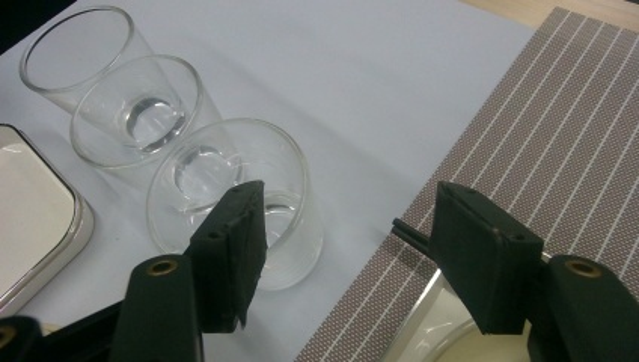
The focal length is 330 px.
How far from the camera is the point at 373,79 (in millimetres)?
264

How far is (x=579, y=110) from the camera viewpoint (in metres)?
0.226

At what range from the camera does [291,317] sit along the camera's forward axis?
195mm

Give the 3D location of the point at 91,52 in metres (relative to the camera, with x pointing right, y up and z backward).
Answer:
(-0.160, 0.091, -0.228)

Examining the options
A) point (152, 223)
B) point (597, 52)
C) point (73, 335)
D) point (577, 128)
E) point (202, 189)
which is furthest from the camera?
point (597, 52)

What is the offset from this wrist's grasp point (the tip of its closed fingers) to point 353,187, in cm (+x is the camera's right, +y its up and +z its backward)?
(1.5, 0.2, -11.3)

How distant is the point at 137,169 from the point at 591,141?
0.904 ft

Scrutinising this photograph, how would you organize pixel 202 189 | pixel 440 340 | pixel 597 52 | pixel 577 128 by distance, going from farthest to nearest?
pixel 597 52, pixel 577 128, pixel 202 189, pixel 440 340

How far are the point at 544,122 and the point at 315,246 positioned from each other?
180 mm

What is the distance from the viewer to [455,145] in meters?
0.228

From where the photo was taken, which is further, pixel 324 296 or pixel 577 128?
pixel 577 128

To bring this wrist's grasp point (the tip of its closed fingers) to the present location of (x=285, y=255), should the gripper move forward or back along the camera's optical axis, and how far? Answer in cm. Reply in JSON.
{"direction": "forward", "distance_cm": 5.6}

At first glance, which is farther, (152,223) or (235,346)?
(235,346)

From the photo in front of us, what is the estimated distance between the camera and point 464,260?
0.081m

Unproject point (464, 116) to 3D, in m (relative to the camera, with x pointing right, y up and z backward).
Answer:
(0.106, 0.047, -0.237)

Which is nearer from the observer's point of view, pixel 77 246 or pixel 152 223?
pixel 152 223

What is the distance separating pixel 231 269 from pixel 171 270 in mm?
12

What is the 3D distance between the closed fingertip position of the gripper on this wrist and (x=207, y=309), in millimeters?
57

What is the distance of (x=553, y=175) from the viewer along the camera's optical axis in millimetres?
209

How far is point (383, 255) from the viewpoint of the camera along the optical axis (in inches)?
7.99

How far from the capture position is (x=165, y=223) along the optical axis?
0.485 feet

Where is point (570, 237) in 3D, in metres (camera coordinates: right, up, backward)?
(0.148, -0.033, -0.192)

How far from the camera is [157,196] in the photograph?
14.7cm

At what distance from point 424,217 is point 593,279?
148 mm

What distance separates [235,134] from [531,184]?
0.606 ft

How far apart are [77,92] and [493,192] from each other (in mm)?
258

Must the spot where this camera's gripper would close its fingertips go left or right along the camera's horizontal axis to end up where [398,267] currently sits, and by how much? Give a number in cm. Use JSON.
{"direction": "right", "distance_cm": 3.9}
